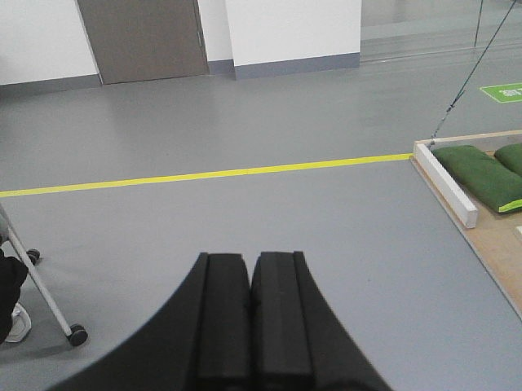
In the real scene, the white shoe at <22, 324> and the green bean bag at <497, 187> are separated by 1.628 metres, point to point.
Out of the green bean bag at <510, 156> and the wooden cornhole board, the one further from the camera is the green bean bag.
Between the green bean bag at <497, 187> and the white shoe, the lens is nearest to the white shoe.
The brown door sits 3.268 metres from the camera.
